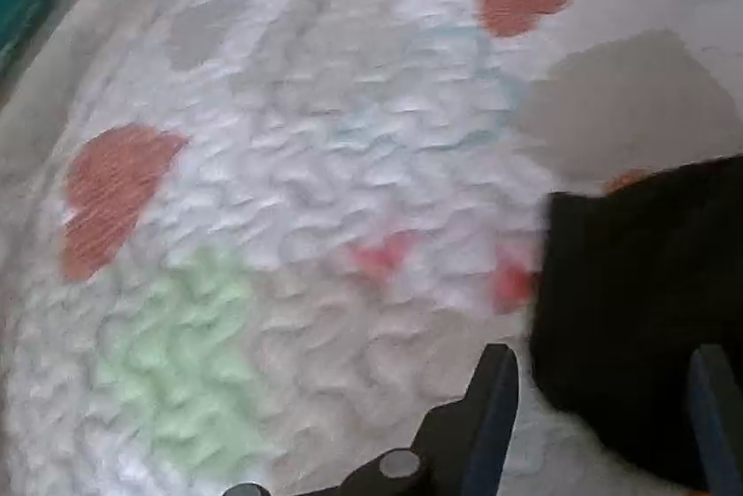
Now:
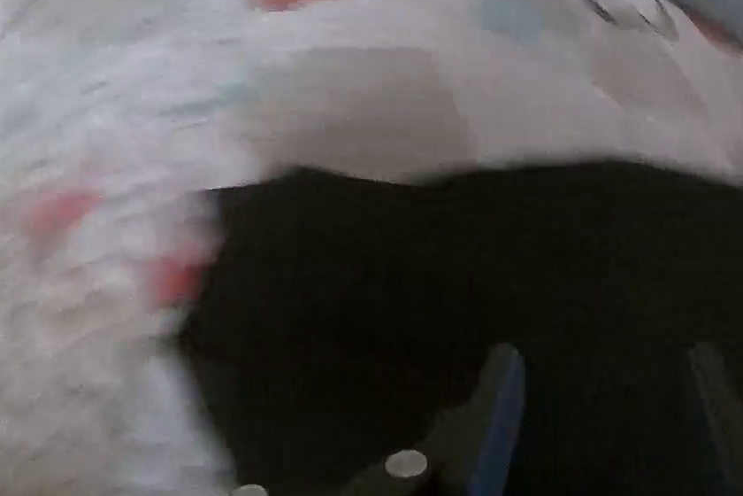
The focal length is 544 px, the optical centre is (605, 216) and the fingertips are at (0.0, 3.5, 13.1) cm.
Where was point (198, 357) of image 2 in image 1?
[549, 349]
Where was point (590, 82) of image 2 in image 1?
out of view
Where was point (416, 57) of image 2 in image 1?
[658, 37]
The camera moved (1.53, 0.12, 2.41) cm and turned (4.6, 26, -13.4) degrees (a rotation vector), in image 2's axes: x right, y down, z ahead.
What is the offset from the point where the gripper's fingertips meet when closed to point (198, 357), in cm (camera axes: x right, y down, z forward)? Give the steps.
Match in image 1: (549, 349)
Lens distortion: too large to triangulate
Depth: about 12.6 cm
Right of the camera: about -12.2 cm
Down from the camera: about 4.2 cm
From the fingertips = (right, down, depth) - fingertips = (-12.2, 4.2, 12.6) - (0.0, 3.5, 13.1) = (-12.2, 0.7, -0.5) cm
If I closed now, would that point be between the fingertips? no
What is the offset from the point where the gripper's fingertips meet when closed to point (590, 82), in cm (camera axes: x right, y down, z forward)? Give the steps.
Match in image 1: out of view, so can't triangulate
Depth: about 34.9 cm
Right of the camera: about -1.0 cm
Down from the camera: about -8.8 cm
From the fingertips = (right, down, depth) - fingertips = (-1.0, -8.8, 34.9) - (0.0, 3.5, 13.1) = (-1.0, -12.3, 21.8) cm
If I closed now, would that point be between the fingertips? no
